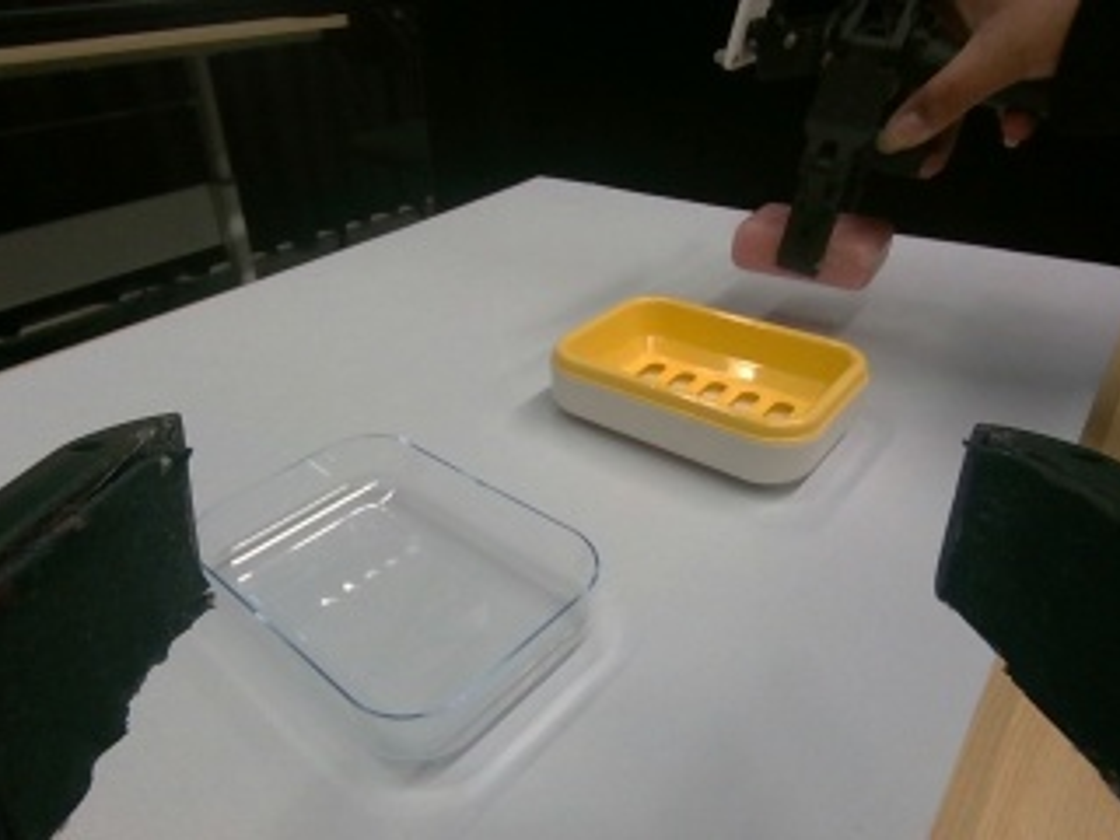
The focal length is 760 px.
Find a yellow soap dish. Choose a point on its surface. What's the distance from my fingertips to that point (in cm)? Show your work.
Where the fingertips would meet: at (562, 470), depth ≈ 11.4 cm
Yellow soap dish: at (708, 372), depth ≈ 39.2 cm
Ahead = object depth − fingertip depth = 39.2 − 11.4 = 27.8 cm
Right of the fingertips ≈ 9.9 cm
Down from the fingertips ≈ -3.2 cm
Total distance = √(ahead² + right² + down²) = √(27.8² + 9.9² + (-3.2)²) = 29.7 cm
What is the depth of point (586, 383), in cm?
35.0
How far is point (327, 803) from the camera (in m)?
0.211
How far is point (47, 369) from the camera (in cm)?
45.9
